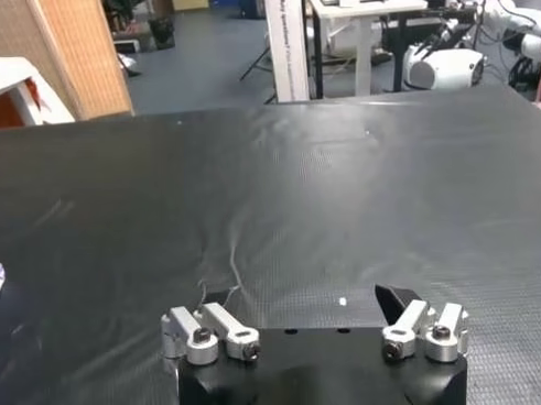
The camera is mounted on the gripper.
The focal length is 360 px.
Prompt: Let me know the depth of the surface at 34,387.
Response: 9.5in

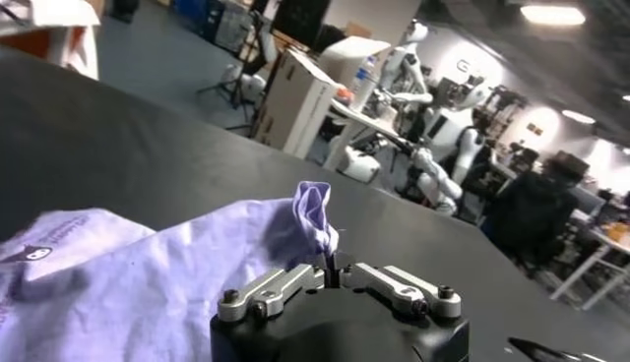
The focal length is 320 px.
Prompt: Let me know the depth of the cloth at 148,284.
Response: 8.9in

